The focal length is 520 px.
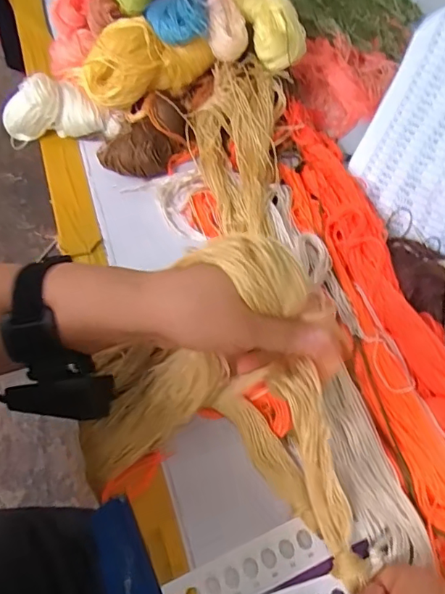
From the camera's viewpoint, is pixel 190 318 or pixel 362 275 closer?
pixel 190 318

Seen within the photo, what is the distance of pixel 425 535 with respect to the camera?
331 mm

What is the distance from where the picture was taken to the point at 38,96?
1.756 feet

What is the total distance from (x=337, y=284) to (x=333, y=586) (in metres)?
0.226

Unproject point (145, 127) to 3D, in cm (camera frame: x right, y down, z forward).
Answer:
(-7.7, -17.1, 51.3)

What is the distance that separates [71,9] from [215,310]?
1.374 feet

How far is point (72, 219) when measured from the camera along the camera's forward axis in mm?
551

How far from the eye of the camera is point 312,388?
0.342 metres

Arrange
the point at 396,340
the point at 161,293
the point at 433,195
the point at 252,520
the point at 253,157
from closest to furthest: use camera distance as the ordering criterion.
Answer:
the point at 161,293 < the point at 252,520 < the point at 396,340 < the point at 433,195 < the point at 253,157

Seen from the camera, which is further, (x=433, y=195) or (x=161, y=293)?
(x=433, y=195)

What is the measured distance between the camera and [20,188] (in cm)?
141.9

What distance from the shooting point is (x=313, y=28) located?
0.593m

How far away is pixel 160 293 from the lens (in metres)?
0.315

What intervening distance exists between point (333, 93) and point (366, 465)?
41.7 centimetres

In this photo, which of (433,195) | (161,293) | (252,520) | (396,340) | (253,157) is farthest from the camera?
(253,157)

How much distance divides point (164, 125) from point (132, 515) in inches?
14.34

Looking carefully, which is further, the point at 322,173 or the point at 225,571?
the point at 322,173

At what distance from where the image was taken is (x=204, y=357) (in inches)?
14.21

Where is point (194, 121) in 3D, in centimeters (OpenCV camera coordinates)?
(-2.8, -18.0, 52.2)

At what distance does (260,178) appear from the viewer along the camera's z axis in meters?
0.488

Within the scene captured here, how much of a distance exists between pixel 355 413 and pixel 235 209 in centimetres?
21.7

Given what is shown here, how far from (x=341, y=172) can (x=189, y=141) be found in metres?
0.161

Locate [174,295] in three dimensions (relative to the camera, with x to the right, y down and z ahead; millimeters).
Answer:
(-29, -1, 315)
